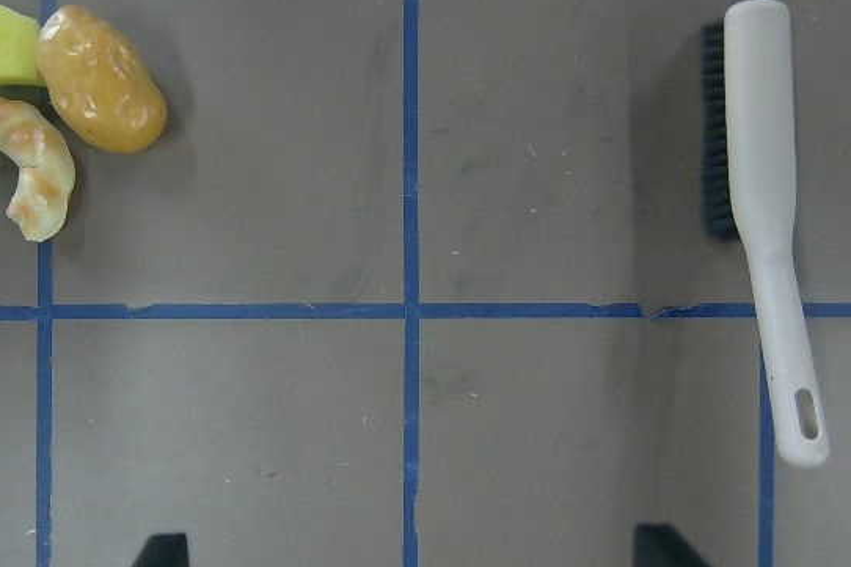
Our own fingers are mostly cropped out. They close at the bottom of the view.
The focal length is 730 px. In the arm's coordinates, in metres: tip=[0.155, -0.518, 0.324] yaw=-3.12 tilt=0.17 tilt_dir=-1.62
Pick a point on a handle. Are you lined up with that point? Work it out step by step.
Handle: pixel (796, 406)
Spot straight below the gripper: (369, 405)
Error right in the image ≈ 0.233 m
Error up in the image ≈ 0.004 m
Image right, in the arm's axes = (cos(yaw), sin(yaw)) = (cos(-3.12), sin(-3.12)) = (-1.000, -0.022)
Image up, in the arm's axes = (-sin(yaw), cos(yaw)) = (0.022, -1.000)
Move = error right × image right + error up × image up = 0.233 × (-1.000, -0.022) + 0.004 × (0.022, -1.000) = (-0.233, -0.009) m
New position = tip + move = (0.155, -0.518) + (-0.233, -0.009) = (-0.078, -0.527) m
Distance to move = √((-0.233)² + (-0.009)²) = 0.233 m
Lined up (within 0.02 m)? 0.233 ≥ 0.02, so no
